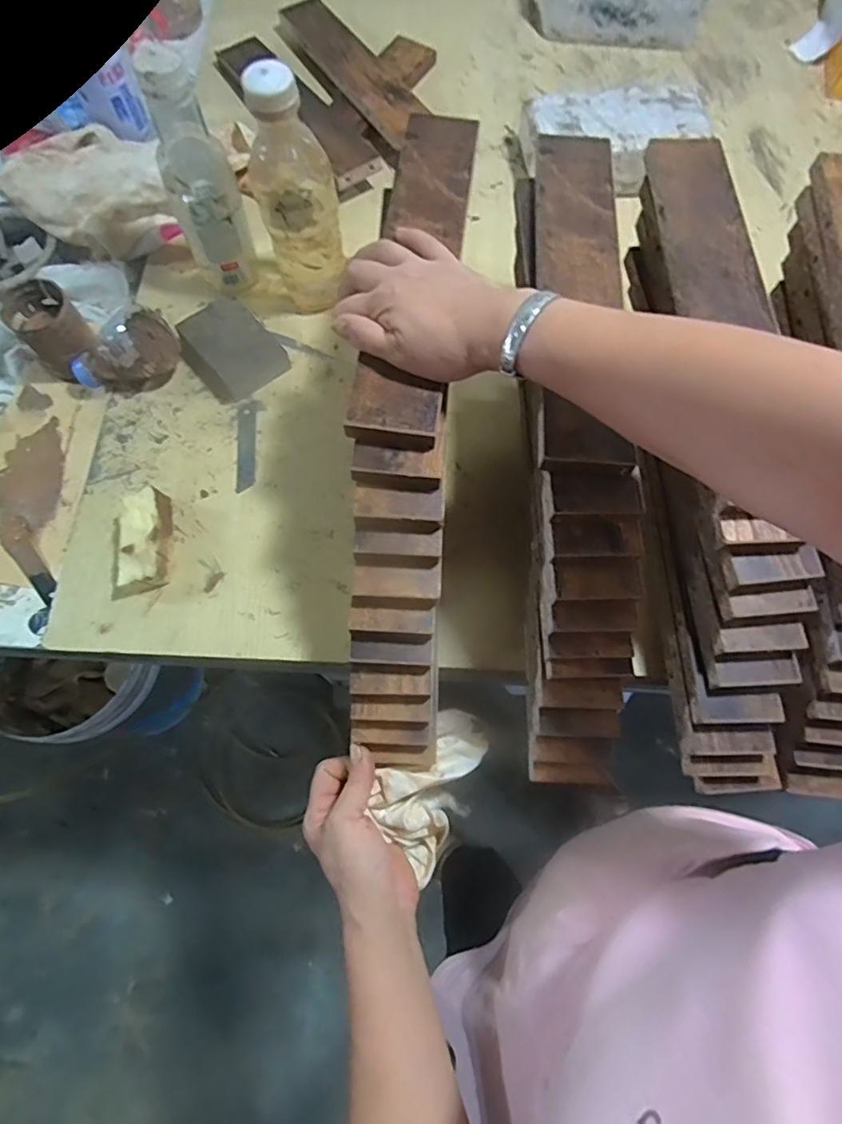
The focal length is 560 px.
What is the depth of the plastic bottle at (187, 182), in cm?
52.4
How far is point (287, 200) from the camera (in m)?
0.483
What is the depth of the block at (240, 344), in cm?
56.7
